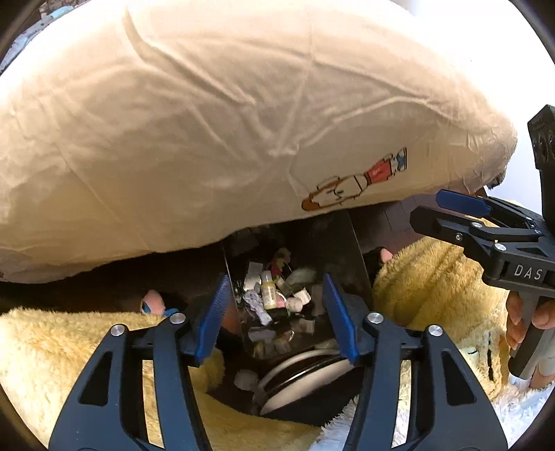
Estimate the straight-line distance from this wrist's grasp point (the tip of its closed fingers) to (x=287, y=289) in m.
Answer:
0.348

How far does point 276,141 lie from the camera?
0.386 feet

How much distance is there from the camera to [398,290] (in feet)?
1.018

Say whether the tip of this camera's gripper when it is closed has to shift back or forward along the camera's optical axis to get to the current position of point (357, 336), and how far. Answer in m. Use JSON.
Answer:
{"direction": "back", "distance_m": 0.061}

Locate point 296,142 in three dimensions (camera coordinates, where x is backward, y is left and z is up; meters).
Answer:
(-0.123, -0.011, 0.049)

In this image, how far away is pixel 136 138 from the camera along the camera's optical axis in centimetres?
8.2

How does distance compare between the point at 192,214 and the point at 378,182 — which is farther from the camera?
the point at 378,182

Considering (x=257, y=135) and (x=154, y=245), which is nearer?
(x=257, y=135)

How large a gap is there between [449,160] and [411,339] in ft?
0.818

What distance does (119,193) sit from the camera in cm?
10.3

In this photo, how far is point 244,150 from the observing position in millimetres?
116

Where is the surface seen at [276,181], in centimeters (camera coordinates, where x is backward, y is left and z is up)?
(-15.4, 0.2, 3.1)

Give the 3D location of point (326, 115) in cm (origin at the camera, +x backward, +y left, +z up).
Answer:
(-11.1, -2.8, 6.3)

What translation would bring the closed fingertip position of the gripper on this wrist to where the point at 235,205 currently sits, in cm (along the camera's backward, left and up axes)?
(-3.3, 3.3, 4.9)

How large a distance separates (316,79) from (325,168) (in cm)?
7.8

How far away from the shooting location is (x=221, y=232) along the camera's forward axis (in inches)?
8.07

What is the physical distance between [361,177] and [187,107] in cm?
17.0

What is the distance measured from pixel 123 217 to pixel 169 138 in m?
0.073

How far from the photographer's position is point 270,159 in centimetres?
12.9

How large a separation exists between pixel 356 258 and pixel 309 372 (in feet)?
0.656

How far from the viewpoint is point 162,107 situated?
77 millimetres

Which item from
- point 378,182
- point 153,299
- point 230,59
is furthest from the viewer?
point 153,299

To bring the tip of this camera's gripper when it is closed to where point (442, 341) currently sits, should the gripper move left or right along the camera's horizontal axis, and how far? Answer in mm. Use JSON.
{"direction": "right", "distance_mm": 64}

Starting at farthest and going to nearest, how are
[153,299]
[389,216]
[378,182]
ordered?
[389,216] > [153,299] > [378,182]

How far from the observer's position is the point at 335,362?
29.1cm

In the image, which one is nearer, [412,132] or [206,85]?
[206,85]

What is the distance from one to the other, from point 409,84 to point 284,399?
39.4 centimetres
